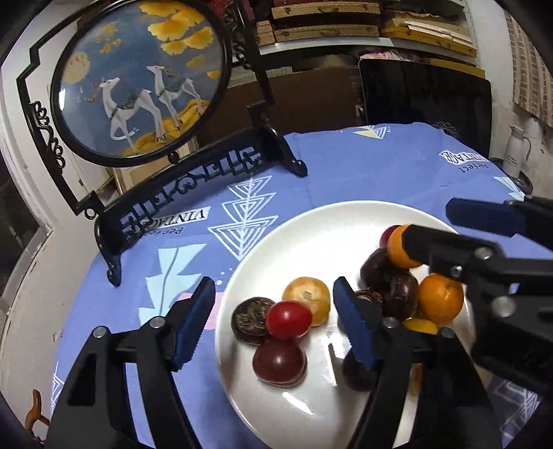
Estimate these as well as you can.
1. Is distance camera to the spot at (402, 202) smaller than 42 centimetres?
Yes.
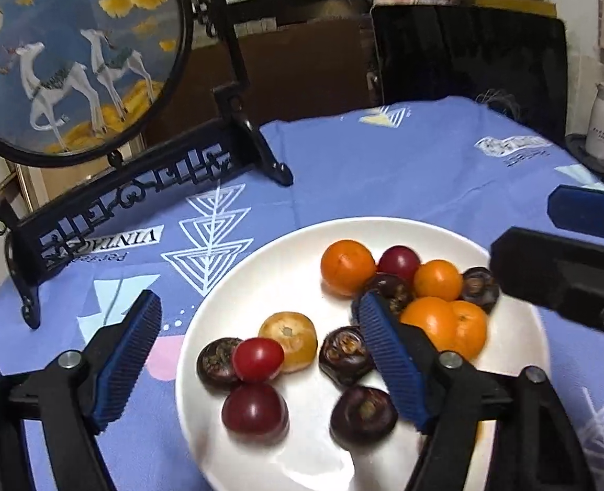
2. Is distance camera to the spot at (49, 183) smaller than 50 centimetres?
No.
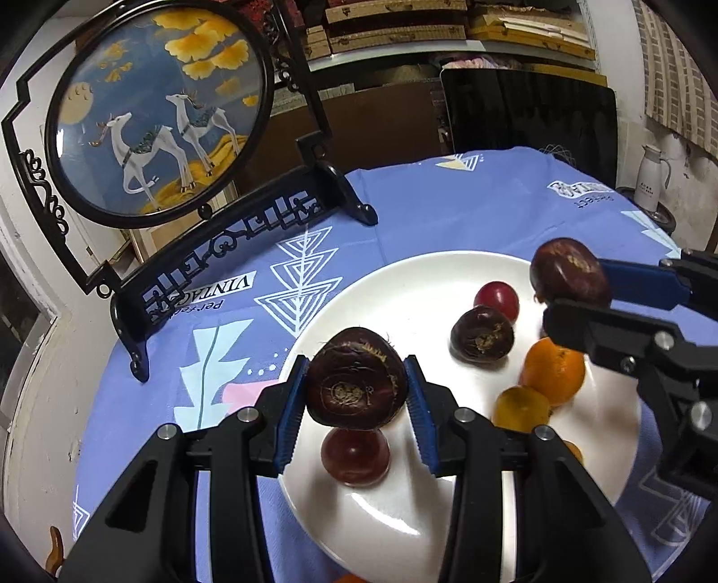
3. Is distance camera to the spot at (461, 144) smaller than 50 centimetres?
No.
